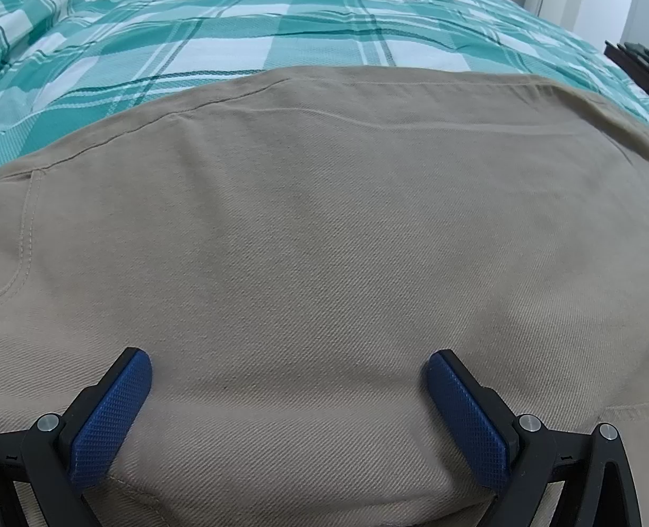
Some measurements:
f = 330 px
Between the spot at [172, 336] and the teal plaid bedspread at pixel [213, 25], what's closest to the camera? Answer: spot at [172, 336]
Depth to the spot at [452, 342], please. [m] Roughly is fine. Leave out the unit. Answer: 0.10
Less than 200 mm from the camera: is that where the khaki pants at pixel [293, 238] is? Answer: yes
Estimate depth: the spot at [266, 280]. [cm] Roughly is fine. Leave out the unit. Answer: 11
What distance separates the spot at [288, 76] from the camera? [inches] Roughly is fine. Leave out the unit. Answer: 7
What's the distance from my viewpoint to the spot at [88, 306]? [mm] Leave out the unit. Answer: 98
